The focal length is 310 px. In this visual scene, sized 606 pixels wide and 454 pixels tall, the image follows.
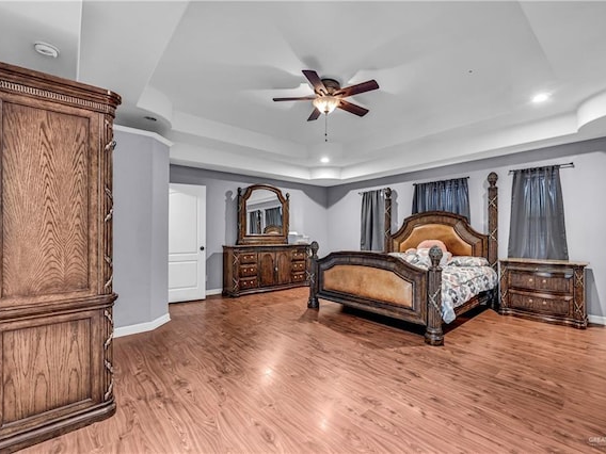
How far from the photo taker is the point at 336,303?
488 centimetres

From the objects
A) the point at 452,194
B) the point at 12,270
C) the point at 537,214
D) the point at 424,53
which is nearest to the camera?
the point at 12,270

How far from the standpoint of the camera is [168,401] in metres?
2.25

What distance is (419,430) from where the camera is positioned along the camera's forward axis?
191cm

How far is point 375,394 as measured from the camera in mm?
2321

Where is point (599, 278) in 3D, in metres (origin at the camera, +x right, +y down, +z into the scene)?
(3.98, 0.70, 4.05)

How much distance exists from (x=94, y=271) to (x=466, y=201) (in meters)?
5.43

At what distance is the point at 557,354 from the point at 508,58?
3.01m

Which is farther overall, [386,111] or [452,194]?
[452,194]

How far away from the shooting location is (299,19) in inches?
99.5

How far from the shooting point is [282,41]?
282cm

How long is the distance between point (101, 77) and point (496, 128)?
5.04 metres

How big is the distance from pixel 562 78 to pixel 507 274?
266 centimetres

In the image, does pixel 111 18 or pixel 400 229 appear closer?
pixel 111 18

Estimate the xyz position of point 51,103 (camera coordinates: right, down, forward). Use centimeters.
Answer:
(-152, -75, 189)

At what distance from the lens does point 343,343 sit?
339cm

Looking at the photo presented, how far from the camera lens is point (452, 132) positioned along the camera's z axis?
4.82 meters

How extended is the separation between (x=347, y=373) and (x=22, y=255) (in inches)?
97.0

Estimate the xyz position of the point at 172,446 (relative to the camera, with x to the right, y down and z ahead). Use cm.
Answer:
(-75, 127, 179)

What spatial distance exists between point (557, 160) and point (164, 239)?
5724mm

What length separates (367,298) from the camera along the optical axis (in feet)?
13.4

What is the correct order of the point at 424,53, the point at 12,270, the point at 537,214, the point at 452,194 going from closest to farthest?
1. the point at 12,270
2. the point at 424,53
3. the point at 537,214
4. the point at 452,194
